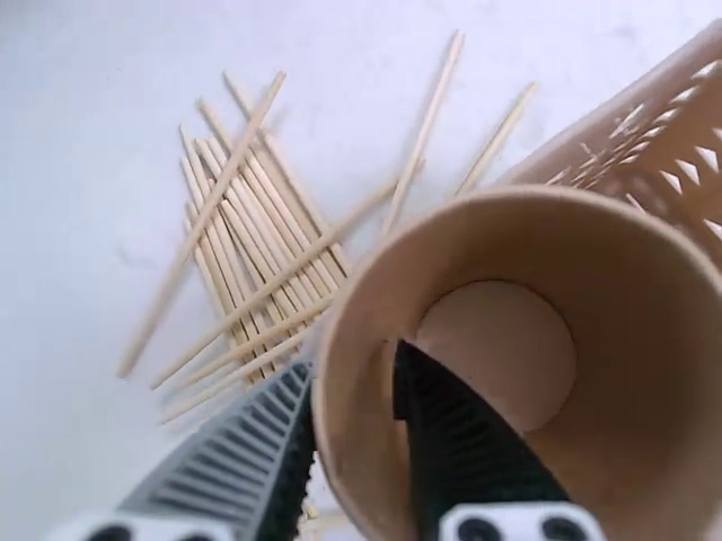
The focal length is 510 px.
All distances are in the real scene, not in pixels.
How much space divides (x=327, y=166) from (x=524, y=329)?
12.8 centimetres

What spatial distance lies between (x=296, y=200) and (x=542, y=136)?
0.126 m

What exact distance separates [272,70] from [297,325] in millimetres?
132

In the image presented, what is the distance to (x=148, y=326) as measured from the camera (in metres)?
0.286

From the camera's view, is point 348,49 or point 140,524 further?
point 348,49

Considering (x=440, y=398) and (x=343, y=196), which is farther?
(x=343, y=196)

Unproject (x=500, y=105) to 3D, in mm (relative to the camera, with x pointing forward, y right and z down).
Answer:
(250, 73, -78)

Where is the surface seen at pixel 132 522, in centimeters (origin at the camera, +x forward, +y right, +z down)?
(7.5, -3.2, 3.8)

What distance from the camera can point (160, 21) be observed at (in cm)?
26.4

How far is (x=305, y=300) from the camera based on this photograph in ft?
0.891

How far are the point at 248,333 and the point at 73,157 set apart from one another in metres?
0.134

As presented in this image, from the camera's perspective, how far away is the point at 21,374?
0.295 meters

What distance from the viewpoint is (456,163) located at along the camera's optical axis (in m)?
0.255

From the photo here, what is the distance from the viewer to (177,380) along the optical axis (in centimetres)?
28.8

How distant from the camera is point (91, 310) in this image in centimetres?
28.9

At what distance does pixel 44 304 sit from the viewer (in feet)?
0.951

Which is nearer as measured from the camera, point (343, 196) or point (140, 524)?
point (140, 524)

